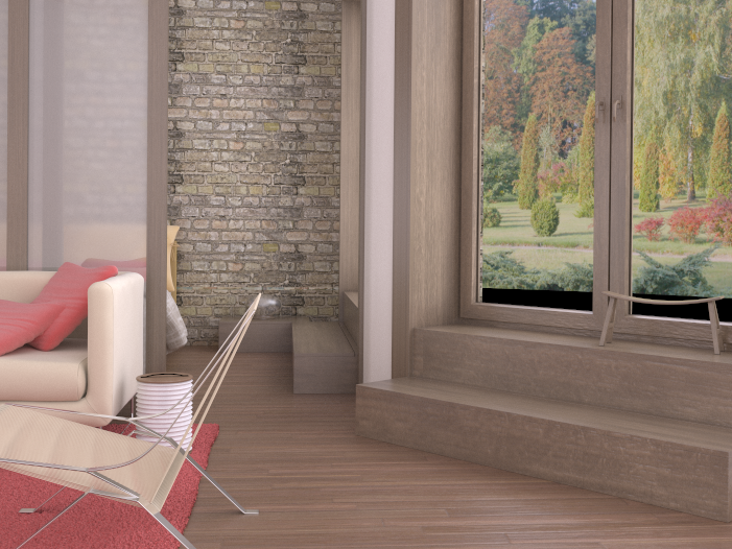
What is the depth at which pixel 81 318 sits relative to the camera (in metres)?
4.12

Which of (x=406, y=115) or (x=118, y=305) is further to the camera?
(x=406, y=115)

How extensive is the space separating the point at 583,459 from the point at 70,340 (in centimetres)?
239

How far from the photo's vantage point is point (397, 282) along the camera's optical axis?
4712mm

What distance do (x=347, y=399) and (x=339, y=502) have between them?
6.52 ft

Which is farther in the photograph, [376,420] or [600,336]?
[376,420]

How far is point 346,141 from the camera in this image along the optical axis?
723 cm

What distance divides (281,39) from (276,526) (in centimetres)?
530

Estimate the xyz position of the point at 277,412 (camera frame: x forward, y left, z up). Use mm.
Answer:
(4936, 470, -730)

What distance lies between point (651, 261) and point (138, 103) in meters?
2.66

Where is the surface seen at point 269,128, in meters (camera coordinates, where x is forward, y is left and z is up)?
(7.61, 0.79, 1.20)

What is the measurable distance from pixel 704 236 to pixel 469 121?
140cm

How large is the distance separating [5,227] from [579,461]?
10.1 feet

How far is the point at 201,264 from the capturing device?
7622 millimetres

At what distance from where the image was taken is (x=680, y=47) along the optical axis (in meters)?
4.01

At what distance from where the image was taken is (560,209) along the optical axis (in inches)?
176

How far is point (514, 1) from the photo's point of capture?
462 cm

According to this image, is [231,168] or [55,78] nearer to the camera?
[55,78]

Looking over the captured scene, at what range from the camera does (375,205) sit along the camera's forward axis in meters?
4.85

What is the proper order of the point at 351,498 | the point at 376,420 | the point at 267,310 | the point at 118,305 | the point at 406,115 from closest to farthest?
the point at 351,498 → the point at 118,305 → the point at 376,420 → the point at 406,115 → the point at 267,310

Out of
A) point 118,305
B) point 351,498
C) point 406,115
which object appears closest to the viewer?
point 351,498

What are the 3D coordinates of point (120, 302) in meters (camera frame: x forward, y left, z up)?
(3.95, 1.04, -0.12)

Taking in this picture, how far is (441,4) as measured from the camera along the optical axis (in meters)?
4.73
